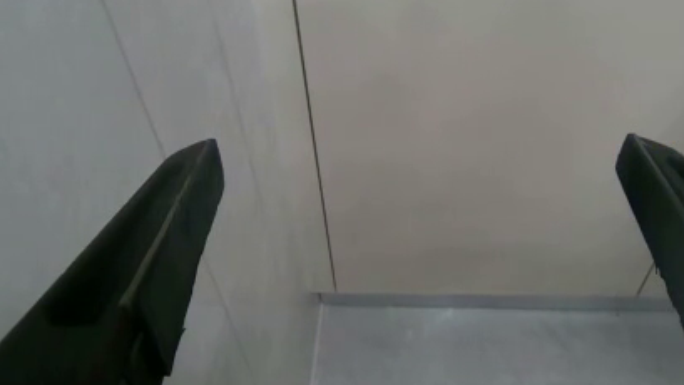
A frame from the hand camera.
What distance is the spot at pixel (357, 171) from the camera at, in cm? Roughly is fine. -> 62 cm
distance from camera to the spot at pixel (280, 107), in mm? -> 570 mm
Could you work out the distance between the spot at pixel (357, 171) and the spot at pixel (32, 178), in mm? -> 453 mm
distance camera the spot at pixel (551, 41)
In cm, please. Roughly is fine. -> 47 cm
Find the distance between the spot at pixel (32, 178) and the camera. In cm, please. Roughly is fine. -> 19 cm
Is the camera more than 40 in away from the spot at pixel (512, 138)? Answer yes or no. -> no
